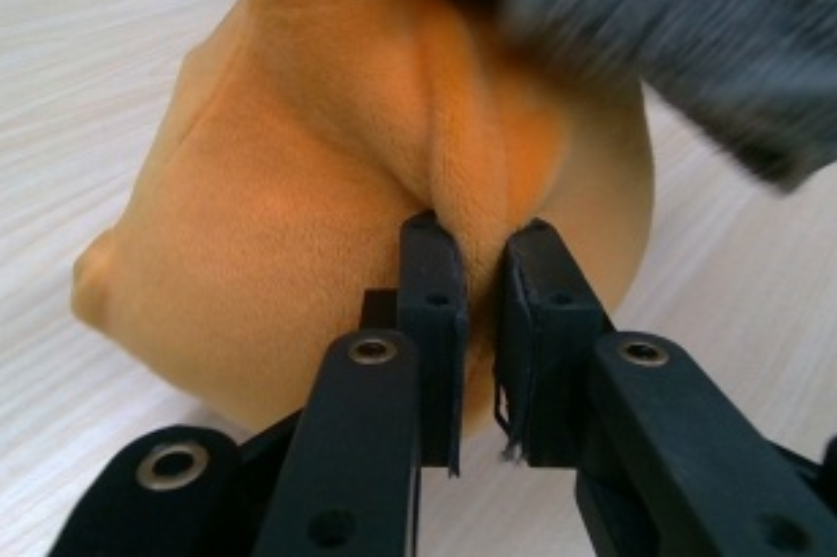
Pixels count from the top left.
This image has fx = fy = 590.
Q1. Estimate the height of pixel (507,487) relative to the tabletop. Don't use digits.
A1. Zero centimetres.

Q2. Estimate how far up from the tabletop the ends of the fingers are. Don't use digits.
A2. Nine centimetres.

